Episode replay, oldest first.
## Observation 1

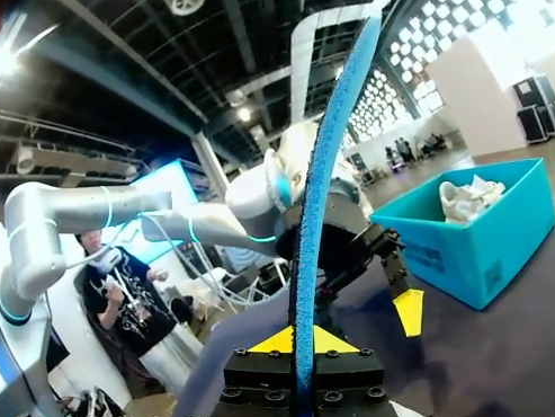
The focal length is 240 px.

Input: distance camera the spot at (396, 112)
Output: about 6.41 meters
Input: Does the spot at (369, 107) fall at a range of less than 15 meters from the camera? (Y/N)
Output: Y
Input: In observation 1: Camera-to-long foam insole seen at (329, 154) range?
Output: about 0.07 meters
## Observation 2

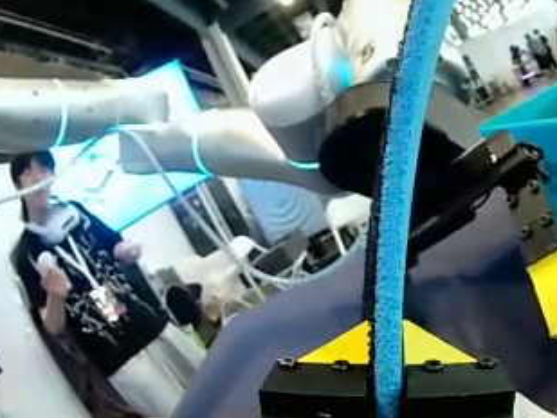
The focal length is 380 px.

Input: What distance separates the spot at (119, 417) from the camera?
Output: about 2.43 meters
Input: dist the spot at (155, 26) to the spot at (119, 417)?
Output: about 5.95 meters
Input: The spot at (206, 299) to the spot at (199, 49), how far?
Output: about 4.93 meters
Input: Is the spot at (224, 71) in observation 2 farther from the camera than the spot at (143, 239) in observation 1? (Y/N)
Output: Y
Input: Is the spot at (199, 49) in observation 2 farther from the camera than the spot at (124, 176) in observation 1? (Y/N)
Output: Y
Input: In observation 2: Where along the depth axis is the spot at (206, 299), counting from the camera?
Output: about 4.00 meters
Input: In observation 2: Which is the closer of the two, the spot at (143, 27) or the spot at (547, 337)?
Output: the spot at (547, 337)
